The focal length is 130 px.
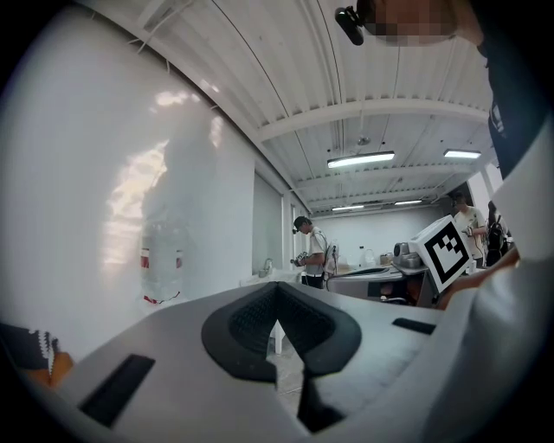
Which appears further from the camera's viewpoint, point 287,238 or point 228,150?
point 287,238

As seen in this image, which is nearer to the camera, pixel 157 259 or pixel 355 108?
pixel 157 259

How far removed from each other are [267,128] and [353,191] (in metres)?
3.581

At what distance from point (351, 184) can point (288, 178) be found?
2.041 meters

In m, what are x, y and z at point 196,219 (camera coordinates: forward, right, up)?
(0.999, -0.671, 0.000)

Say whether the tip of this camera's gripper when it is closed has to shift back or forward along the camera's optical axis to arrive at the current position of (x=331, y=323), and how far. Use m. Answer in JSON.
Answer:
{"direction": "back", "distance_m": 0.058}

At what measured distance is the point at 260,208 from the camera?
94.44 inches

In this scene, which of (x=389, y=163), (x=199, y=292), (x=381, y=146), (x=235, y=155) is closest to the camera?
(x=199, y=292)

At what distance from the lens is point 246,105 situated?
1.365m

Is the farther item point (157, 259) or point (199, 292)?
point (199, 292)

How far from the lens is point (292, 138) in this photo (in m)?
1.963

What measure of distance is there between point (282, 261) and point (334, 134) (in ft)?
9.269

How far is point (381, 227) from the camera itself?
14.604ft

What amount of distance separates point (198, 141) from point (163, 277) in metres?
1.189

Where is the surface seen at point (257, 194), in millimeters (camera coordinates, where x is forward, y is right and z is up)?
(2348, -337, 460)

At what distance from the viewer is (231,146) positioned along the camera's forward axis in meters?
1.497

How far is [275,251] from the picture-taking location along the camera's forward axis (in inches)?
108.72

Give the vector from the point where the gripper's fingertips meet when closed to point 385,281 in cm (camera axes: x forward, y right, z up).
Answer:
(0.6, 11.9, -1.9)

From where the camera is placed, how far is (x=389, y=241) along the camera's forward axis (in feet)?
13.860

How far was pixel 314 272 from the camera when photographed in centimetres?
155.2

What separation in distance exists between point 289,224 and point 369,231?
3695 mm

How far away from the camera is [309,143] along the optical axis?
2.067 metres

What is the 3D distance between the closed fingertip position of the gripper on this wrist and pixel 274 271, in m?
2.016

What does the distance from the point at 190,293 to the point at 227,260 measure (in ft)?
1.574

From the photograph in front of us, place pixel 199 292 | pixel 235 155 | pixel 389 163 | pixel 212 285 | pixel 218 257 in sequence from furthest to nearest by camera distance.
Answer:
1. pixel 389 163
2. pixel 235 155
3. pixel 218 257
4. pixel 212 285
5. pixel 199 292

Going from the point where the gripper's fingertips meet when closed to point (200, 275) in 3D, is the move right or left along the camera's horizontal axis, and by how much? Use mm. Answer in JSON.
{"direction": "left", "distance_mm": 639}

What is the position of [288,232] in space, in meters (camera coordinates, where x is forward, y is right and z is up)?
(3.246, 0.318, -0.326)
